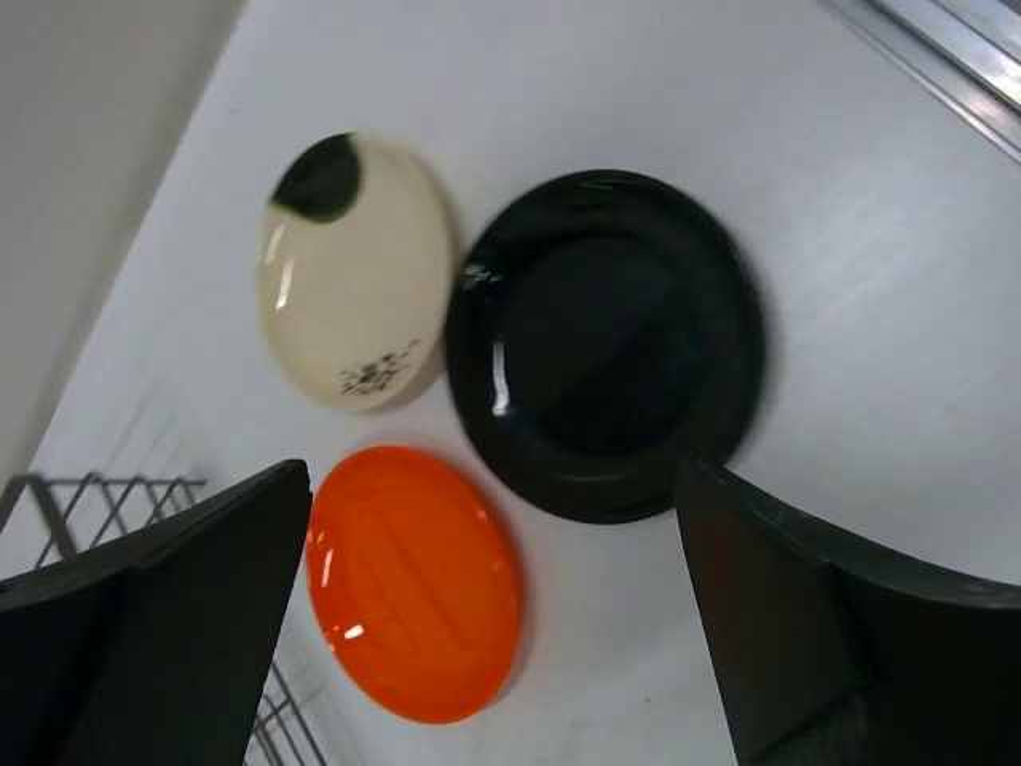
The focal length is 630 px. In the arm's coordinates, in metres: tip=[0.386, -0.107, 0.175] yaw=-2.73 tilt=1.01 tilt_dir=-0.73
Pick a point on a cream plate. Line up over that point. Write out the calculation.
Cream plate: at (356, 262)
Spot straight below the gripper: (681, 433)
Gap right in the image ~ -0.184 m
Gap up in the image ~ 0.092 m
Image right, in the arm's axes = (cos(yaw), sin(yaw)) = (cos(-2.73), sin(-2.73)) = (-0.916, -0.400)
Image up, in the arm's axes = (-sin(yaw), cos(yaw)) = (0.400, -0.916)
Move = gap right * image right + gap up * image up = -0.184 * (-0.916, -0.400) + 0.092 * (0.400, -0.916) = (0.205, -0.011) m
New position = tip + move = (0.386, -0.107) + (0.205, -0.011) = (0.591, -0.118) m
Distance to move = sqrt(0.205**2 + (-0.011)**2) = 0.205 m
Lined up to begin with (within 0.02 m)? 0.205 >= 0.02, so no
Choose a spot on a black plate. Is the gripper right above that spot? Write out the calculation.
Black plate: at (608, 339)
Spot straight below the gripper: (681, 433)
Gap right in the image ~ -0.033 m
Gap up in the image ~ 0.040 m
Image right, in the arm's axes = (cos(yaw), sin(yaw)) = (cos(-2.73), sin(-2.73)) = (-0.916, -0.400)
Image up, in the arm's axes = (-sin(yaw), cos(yaw)) = (0.400, -0.916)
Move = gap right * image right + gap up * image up = -0.033 * (-0.916, -0.400) + 0.040 * (0.400, -0.916) = (0.046, -0.023) m
New position = tip + move = (0.386, -0.107) + (0.046, -0.023) = (0.432, -0.130) m
Distance to move = sqrt(0.046**2 + (-0.023)**2) = 0.051 m
Lined up (within 0.02 m)? 0.051 >= 0.02, so no
